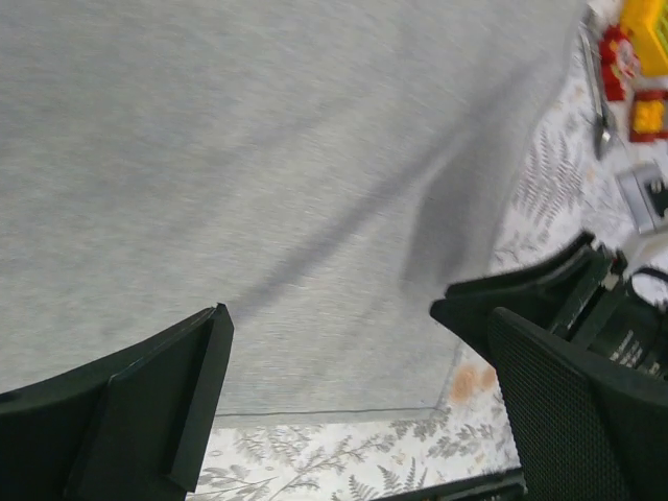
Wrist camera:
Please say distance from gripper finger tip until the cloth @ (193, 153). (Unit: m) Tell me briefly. roughly 0.154 metres
